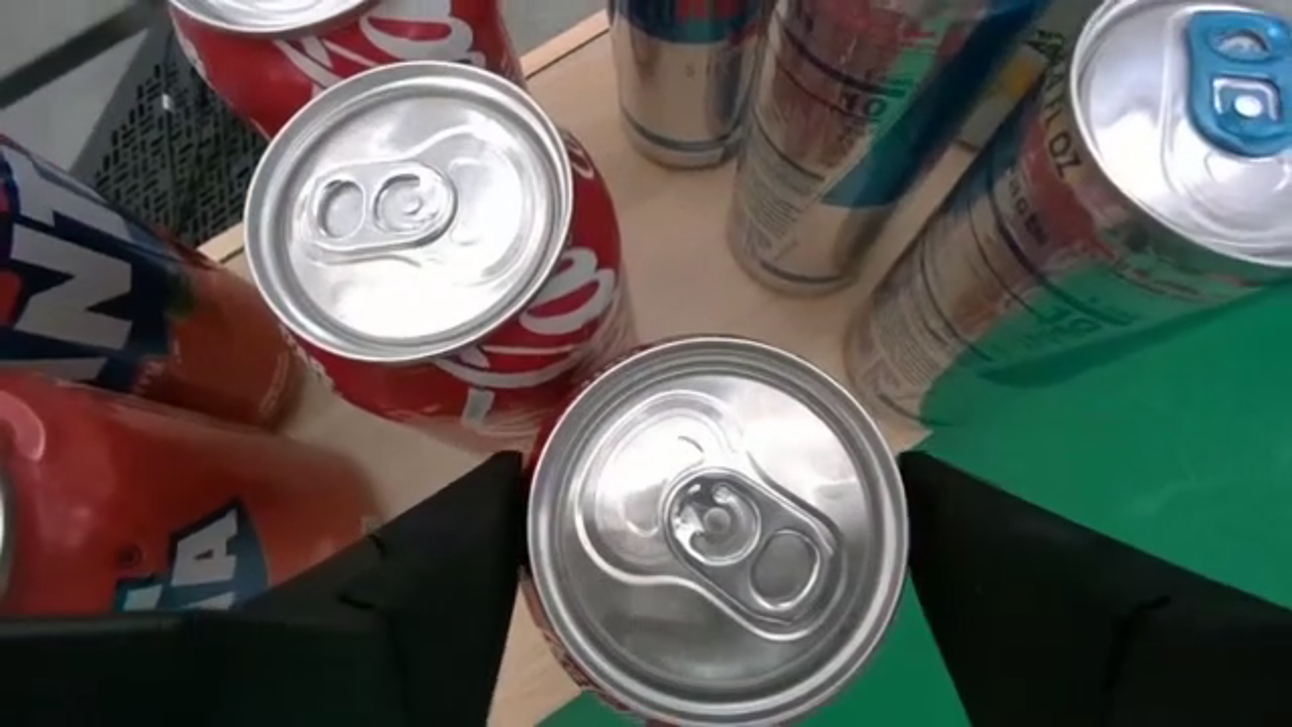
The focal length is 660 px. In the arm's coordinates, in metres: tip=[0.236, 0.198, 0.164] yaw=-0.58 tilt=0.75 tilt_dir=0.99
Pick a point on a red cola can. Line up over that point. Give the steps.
Red cola can: at (433, 229)
Going straight down, the gripper lands at: (712, 485)
Gap right in the image: about -0.045 m
Gap up in the image: about 0.036 m
Image right, in the arm's axes = (cos(yaw), sin(yaw)) = (cos(-0.58), sin(-0.58)) = (0.836, -0.548)
Image up, in the arm's axes = (-sin(yaw), cos(yaw)) = (0.548, 0.836)
Move = gap right * image right + gap up * image up = -0.045 * (0.836, -0.548) + 0.036 * (0.548, 0.836) = (-0.018, 0.055) m
New position = tip + move = (0.236, 0.198) + (-0.018, 0.055) = (0.218, 0.253) m
Length of the move = sqrt((-0.018)^2 + 0.055^2) = 0.058 m
Lined up before the move (within 0.02 m)? 0.058 >= 0.02, so no
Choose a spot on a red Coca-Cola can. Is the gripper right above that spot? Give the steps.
Red Coca-Cola can: at (271, 51)
Going straight down, the gripper lands at: (712, 485)
Gap right in the image: about -0.080 m
Gap up in the image: about 0.075 m
Image right, in the arm's axes = (cos(yaw), sin(yaw)) = (cos(-0.58), sin(-0.58)) = (0.836, -0.548)
Image up, in the arm's axes = (-sin(yaw), cos(yaw)) = (0.548, 0.836)
Move = gap right * image right + gap up * image up = -0.080 * (0.836, -0.548) + 0.075 * (0.548, 0.836) = (-0.026, 0.107) m
New position = tip + move = (0.236, 0.198) + (-0.026, 0.107) = (0.210, 0.305) m
Length of the move = sqrt((-0.026)^2 + 0.107^2) = 0.110 m
Lined up (within 0.02 m)? 0.110 >= 0.02, so no
